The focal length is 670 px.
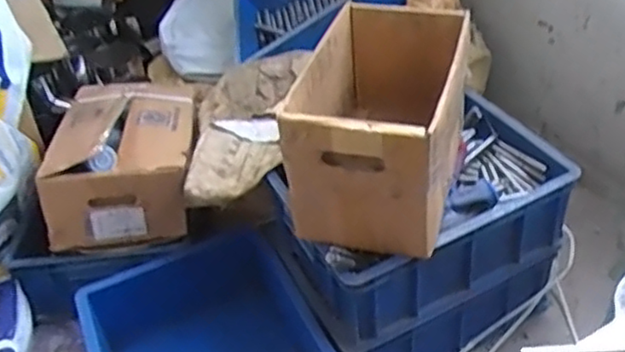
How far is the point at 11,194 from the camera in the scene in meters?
1.149

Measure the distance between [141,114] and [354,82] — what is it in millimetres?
407

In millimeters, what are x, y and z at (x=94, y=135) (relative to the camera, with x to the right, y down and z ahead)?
(-347, -67, 1101)

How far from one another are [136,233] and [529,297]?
0.636 m

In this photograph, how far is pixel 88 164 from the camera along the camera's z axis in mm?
1041

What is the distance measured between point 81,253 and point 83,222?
5.5 cm

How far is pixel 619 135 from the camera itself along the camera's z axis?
4.203ft

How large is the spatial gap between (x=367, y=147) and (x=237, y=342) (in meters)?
0.522

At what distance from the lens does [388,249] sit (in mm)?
872

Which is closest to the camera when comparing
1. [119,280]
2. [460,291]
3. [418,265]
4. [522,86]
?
[418,265]

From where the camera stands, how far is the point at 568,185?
0.940m

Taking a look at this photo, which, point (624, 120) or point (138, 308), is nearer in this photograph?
point (138, 308)

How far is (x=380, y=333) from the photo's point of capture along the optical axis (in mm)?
937

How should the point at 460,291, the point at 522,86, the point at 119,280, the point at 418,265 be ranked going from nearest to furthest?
1. the point at 418,265
2. the point at 460,291
3. the point at 119,280
4. the point at 522,86

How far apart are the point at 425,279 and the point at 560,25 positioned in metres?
0.706

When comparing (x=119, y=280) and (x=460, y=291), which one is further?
(x=119, y=280)

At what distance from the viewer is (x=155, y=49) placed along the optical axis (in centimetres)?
171.2

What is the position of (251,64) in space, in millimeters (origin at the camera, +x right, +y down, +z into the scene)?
(-120, -221, 1320)

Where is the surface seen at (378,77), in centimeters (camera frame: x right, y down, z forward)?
(10.6, -15.9, 105.9)

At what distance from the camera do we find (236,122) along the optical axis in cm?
112.0

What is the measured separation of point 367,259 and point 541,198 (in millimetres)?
272

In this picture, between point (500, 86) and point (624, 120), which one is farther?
point (500, 86)

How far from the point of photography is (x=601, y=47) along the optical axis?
1.250 meters
